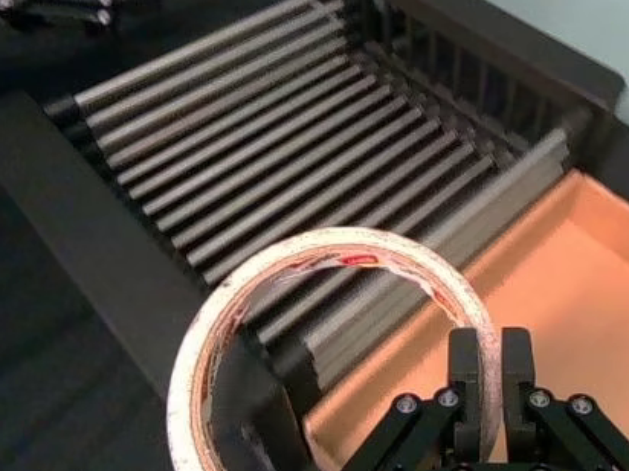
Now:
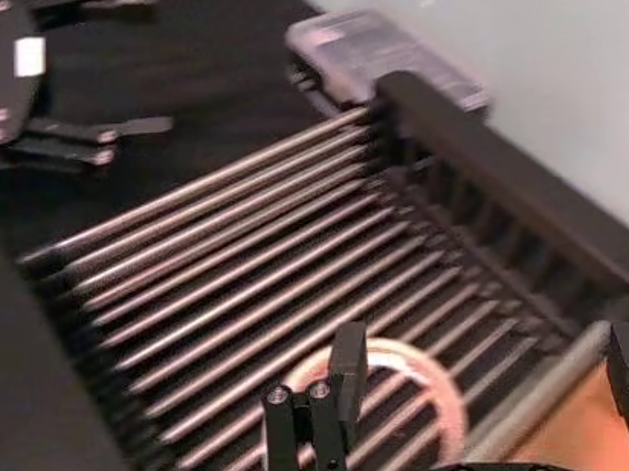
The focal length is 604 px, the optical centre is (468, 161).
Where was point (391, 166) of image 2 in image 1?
[370, 42]
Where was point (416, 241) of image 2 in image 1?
[398, 101]
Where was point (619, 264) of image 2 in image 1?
[572, 82]
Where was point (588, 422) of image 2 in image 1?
[560, 235]
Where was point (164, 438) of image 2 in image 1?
[188, 261]
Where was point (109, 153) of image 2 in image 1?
[107, 16]
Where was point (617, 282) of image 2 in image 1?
[572, 98]
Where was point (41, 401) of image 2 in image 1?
[79, 203]
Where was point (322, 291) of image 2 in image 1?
[317, 148]
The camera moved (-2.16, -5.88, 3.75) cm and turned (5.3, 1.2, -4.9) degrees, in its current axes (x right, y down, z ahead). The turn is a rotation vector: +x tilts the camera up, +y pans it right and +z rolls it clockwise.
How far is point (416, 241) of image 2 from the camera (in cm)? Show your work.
Same point in image 1: (398, 101)
Lens distortion: small
With the camera's turn undone = (398, 101) rotated by (-5.3, -1.2, 4.9) degrees = (389, 151)
Disparity in y = 151 - 241 = -90 px
Pixels from centre = 151 - 161 = -10 px
Depth = (focal length * move down - pixels from centre * move ahead) / disparity = (604 * (-5.88) - (-10) * 3.75) / (-90) = (-3551.52 - (-37.5)) / (-90) = -3514.02 / (-90) = 39.0 cm
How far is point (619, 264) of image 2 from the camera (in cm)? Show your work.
Same point in image 1: (572, 82)
Lens distortion: small
With the camera's turn undone = (572, 82) rotated by (-5.3, -1.2, 4.9) degrees = (562, 147)
Disparity in y = 147 - 264 = -117 px
Pixels from centre = 147 - 161 = -14 px
Depth = (focal length * move down - pixels from centre * move ahead) / disparity = (604 * (-5.88) - (-14) * 3.75) / (-117) = (-3551.52 - (-52.5)) / (-117) = -3499.02 / (-117) = 29.9 cm
